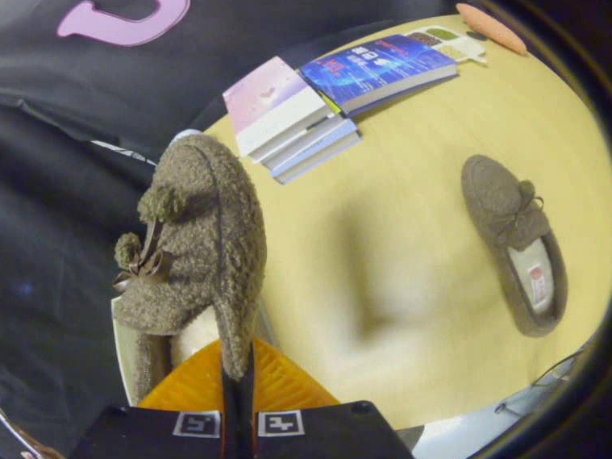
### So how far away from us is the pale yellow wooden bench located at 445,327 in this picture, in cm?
27.3 centimeters

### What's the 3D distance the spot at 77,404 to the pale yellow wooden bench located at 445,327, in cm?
79.5 centimeters

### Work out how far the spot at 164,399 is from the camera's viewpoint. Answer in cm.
6.6 centimeters

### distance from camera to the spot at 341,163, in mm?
405 millimeters

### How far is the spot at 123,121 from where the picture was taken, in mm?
598 millimeters

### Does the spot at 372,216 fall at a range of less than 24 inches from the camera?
Yes

